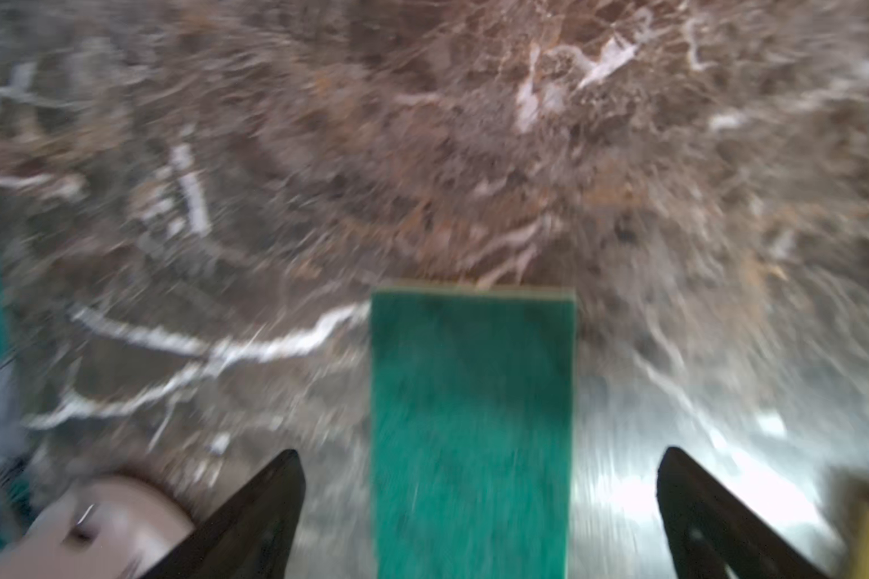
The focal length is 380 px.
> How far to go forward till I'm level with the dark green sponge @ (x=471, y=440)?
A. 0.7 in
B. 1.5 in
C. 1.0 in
B. 1.5 in
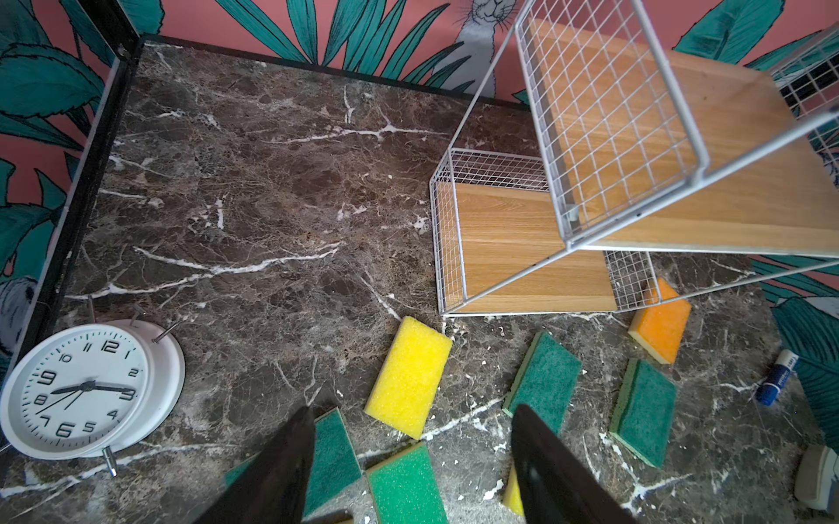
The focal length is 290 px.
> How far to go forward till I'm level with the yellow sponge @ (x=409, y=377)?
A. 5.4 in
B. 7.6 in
B. 7.6 in
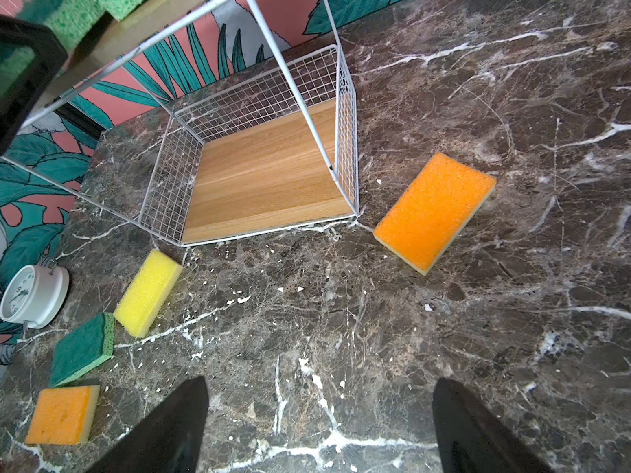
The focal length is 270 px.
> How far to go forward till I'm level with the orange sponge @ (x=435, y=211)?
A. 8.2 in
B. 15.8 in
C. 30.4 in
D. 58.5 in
A. 8.2 in
